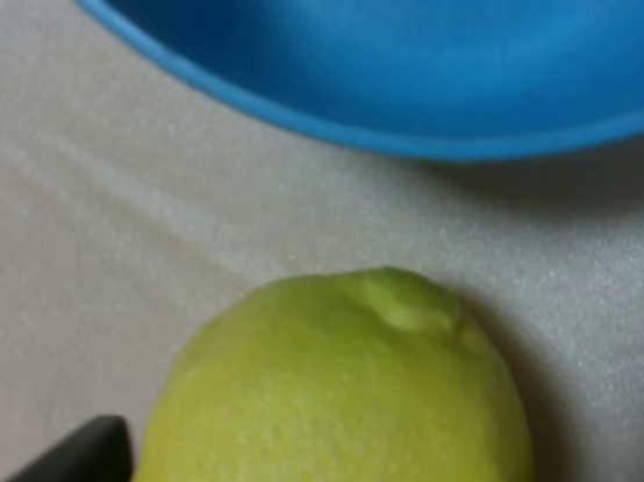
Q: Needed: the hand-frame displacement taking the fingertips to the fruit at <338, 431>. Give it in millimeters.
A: Go 7 mm left, 28 mm up and 33 mm back.
